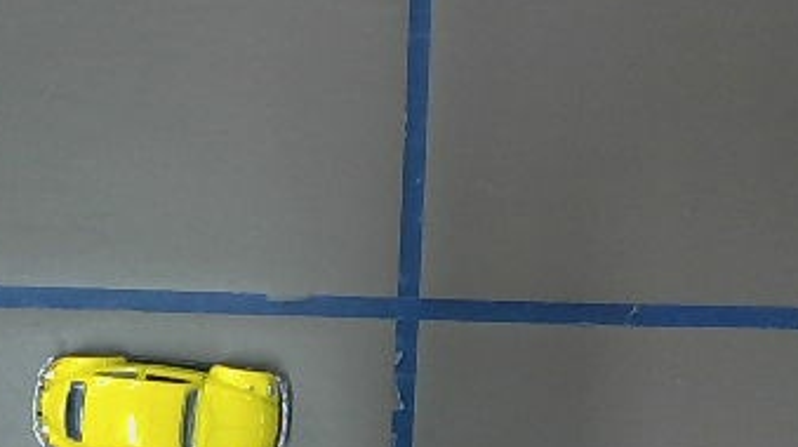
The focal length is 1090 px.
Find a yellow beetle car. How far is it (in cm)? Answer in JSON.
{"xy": [102, 408], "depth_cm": 46.5}
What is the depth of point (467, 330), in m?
0.495
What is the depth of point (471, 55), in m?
0.485
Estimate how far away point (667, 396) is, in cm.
49.4
